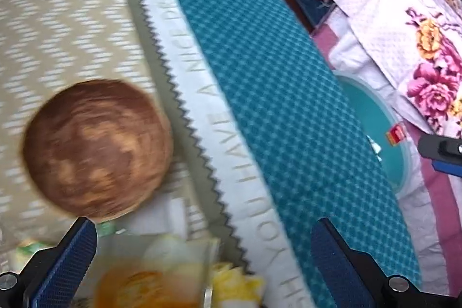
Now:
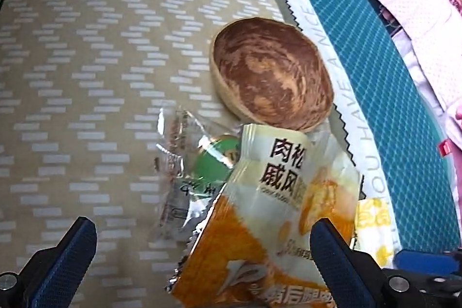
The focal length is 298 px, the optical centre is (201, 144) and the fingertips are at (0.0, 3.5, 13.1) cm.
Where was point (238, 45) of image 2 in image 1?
[67, 117]
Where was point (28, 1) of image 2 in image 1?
out of view
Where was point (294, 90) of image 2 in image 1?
[135, 151]
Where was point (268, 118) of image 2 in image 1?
[101, 194]
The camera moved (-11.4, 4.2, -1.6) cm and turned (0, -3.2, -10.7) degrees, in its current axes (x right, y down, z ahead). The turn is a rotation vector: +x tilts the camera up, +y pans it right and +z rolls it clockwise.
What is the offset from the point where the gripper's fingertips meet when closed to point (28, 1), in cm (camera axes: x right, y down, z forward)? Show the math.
Same point in image 1: out of view, so can't triangulate
Estimated depth ≈ 20.0 cm
Right of the camera ≈ -14.6 cm
Down from the camera ≈ -12.1 cm
Offset = (right, down, depth) − fingertips = (-14.6, -12.1, 20.0) − (0.0, 3.5, 13.1) = (-14.6, -15.6, 6.9) cm
Would closing now pinch that exact spot? no
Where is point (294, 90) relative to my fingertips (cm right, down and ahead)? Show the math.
Same point in image 1: (135, 151)
Lens distortion: small
With the camera's turn undone = (135, 151) rotated by (0, 3.2, 10.7) degrees = (152, 140)
Shift in x = 152 − 294 = -142 px
Pixels from centre = 152 − 201 = -49 px
Depth = (focal length × move right − pixels from centre × move ahead) / shift = (298 × (-11.4) − (-49) × (-1.6)) / (-142) = (-3397.2 − 78.4) / (-142) = -3475.6 / (-142) = 24.5 cm
Right of the camera ≈ 8.1 cm
Down from the camera ≈ -4.6 cm
Offset = (right, down, depth) − fingertips = (8.1, -4.6, 24.5) − (0.0, 3.5, 13.1) = (8.1, -8.1, 11.4) cm
Would closing now pinch that exact spot? no
